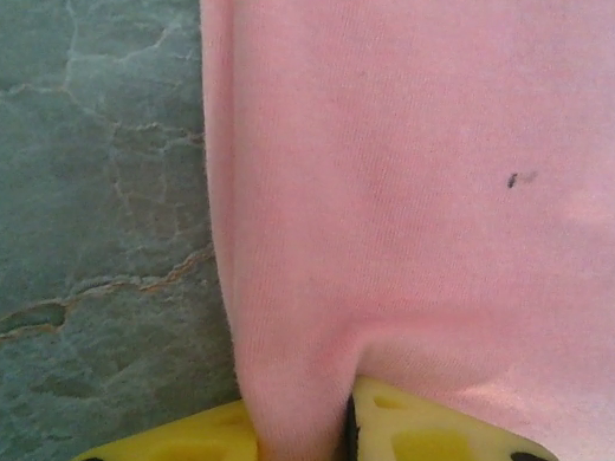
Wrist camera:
Depth reading at pixel (x=90, y=63) (m)?
Answer:
0.074m
how far away is pixel (x=580, y=201) from pixel (x=202, y=17)
[m]
Answer:
0.084m
What's the spatial distance between pixel (x=454, y=253) and pixel (x=587, y=259) (m)?
Answer:
0.034m
How far does pixel (x=202, y=17) lie from the point of view of this shot (m)?
Answer:
0.077m
what is distance of pixel (x=580, y=201) to the camera
[m]
Answer:
0.100m
what depth is pixel (x=76, y=378) at
[m]
Answer:
0.081m
